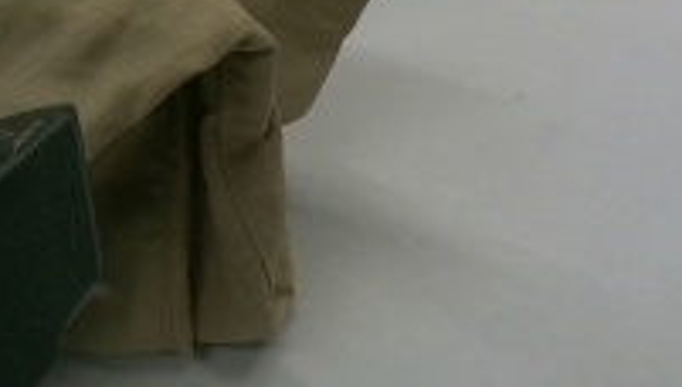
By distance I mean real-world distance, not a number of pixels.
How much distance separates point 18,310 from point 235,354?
112 mm

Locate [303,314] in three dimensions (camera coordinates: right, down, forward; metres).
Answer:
(-0.009, 0.030, 0.192)

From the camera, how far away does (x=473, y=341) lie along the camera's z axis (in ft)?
0.590

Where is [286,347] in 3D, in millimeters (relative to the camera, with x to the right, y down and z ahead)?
(-13, 37, 185)

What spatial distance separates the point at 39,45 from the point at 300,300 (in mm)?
99

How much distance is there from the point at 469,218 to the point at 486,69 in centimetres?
8.0

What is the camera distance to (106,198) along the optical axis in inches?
6.18

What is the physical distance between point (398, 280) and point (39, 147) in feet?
0.429

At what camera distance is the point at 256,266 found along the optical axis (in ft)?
0.526

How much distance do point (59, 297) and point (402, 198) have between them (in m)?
0.147

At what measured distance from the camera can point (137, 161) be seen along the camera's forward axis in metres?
0.151

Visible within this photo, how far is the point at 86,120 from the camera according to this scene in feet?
0.370

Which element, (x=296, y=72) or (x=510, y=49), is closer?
(x=296, y=72)

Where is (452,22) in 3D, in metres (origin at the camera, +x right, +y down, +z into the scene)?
(0.047, -0.071, 0.299)

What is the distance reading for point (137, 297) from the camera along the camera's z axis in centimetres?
16.8

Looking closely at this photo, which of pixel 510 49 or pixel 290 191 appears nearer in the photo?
pixel 290 191

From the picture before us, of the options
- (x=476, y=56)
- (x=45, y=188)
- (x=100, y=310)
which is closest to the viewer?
(x=45, y=188)

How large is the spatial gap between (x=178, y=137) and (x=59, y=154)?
0.066m

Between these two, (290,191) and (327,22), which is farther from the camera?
(290,191)

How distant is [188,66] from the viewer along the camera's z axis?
116mm

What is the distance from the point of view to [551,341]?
6.98 inches

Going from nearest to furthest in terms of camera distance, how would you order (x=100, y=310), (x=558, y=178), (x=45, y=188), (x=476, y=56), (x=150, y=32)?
(x=45, y=188), (x=150, y=32), (x=100, y=310), (x=558, y=178), (x=476, y=56)

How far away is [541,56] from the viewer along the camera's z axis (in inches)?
10.81
